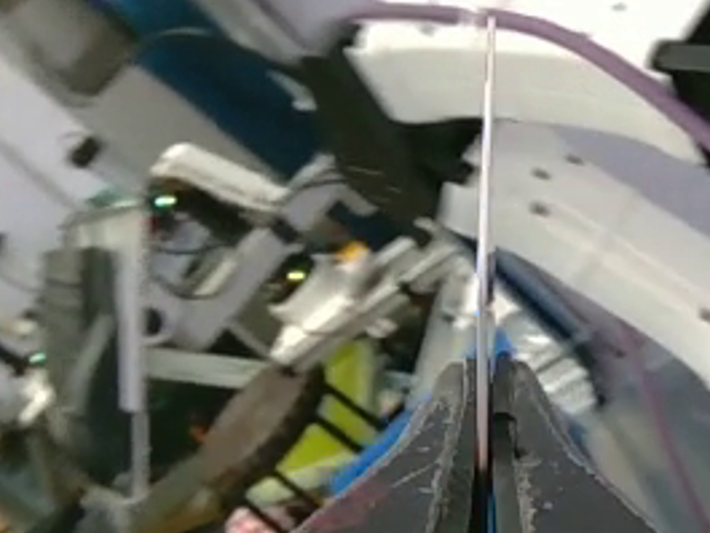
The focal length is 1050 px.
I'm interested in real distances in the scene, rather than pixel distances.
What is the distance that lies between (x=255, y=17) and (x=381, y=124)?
13.13 inches

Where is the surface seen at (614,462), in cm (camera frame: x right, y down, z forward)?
(21.1, 15.9, 83.6)

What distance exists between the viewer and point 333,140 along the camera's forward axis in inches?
21.80

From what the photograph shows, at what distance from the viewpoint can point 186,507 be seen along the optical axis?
362.8 centimetres

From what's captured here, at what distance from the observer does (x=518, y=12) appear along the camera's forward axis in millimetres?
433

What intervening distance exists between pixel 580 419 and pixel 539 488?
85.1cm

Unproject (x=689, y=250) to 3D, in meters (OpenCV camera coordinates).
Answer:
(0.175, -0.008, 0.532)

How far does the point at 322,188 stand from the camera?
86.6 centimetres

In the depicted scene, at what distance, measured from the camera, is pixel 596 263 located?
1.777 feet

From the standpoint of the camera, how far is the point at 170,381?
10.546ft

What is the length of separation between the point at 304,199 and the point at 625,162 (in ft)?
0.86

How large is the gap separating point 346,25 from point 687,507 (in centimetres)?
44.2

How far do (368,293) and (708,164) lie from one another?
1133mm

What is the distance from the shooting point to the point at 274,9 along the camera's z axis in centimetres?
81.7

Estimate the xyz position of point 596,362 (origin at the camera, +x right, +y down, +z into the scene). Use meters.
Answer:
(0.220, 0.088, 0.938)

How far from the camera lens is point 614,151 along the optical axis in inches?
32.78

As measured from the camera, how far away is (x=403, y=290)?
1454 mm
